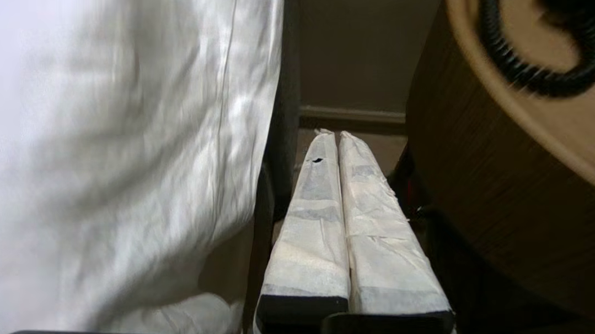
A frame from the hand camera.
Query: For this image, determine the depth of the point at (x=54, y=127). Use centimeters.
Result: The camera is 15.1 centimeters from the point at (x=54, y=127).
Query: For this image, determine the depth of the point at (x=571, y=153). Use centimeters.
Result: The camera is 21.2 centimeters from the point at (x=571, y=153).
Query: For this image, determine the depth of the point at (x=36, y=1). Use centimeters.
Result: The camera is 15.8 centimeters from the point at (x=36, y=1).
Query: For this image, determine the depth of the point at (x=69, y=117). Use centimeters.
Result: The camera is 15.5 centimeters from the point at (x=69, y=117).
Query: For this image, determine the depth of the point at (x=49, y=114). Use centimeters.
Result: The camera is 15.1 centimeters from the point at (x=49, y=114).
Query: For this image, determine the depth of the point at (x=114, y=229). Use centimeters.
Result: The camera is 16.7 centimeters from the point at (x=114, y=229).
